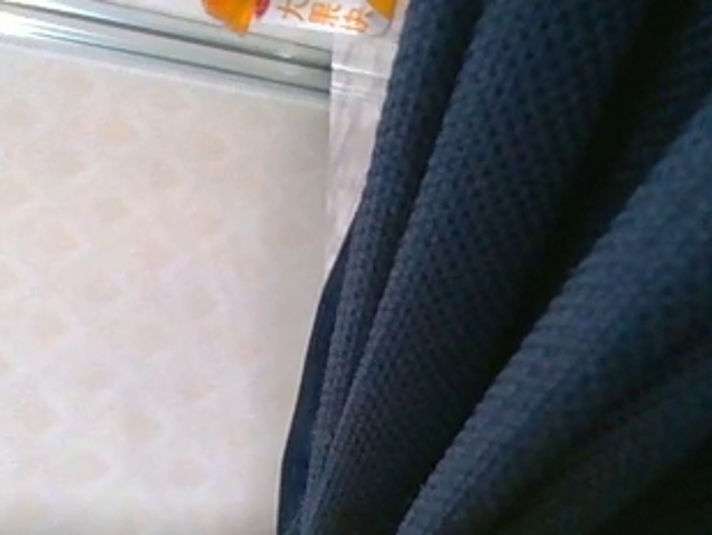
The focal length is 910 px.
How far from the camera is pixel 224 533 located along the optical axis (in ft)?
2.159

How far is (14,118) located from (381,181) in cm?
69.4

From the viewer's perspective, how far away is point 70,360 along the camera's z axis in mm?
660

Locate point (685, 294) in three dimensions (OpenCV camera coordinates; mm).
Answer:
(19, 2, 53)

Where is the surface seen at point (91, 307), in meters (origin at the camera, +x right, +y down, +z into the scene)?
(-0.198, 0.031, 0.678)

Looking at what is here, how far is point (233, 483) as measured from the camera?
0.672m

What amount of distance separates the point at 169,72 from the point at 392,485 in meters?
0.721

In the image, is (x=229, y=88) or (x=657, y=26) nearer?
(x=657, y=26)

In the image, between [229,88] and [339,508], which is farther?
[229,88]

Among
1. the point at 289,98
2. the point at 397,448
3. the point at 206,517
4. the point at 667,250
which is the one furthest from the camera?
the point at 289,98

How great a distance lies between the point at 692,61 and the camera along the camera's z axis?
57 mm

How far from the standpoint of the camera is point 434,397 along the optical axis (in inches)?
2.76

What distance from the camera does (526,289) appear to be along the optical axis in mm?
65

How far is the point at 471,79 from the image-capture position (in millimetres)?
61

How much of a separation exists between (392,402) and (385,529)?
0.014 m

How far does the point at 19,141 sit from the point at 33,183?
35 mm

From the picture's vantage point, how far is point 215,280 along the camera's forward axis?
0.719 meters

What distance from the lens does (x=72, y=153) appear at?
71.0cm

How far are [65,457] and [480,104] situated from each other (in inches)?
24.91

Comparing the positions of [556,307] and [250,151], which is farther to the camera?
[250,151]

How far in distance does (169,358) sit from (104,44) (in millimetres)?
253

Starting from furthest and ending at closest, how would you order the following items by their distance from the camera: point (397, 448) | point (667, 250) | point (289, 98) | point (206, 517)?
point (289, 98), point (206, 517), point (397, 448), point (667, 250)

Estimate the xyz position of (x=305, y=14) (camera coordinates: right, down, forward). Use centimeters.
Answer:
(-3.2, -15.6, 58.1)
